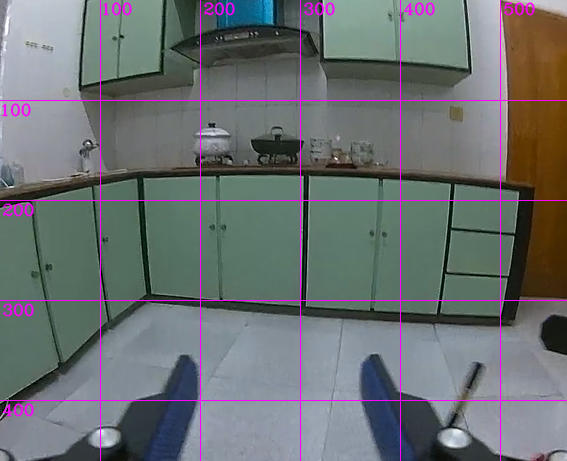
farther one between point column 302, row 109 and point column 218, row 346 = point column 302, row 109
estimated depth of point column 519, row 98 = 2.08 metres
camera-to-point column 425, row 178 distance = 1.79 metres
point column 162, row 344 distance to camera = 1.71 metres
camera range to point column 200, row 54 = 2.12 metres
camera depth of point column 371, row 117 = 2.31 metres
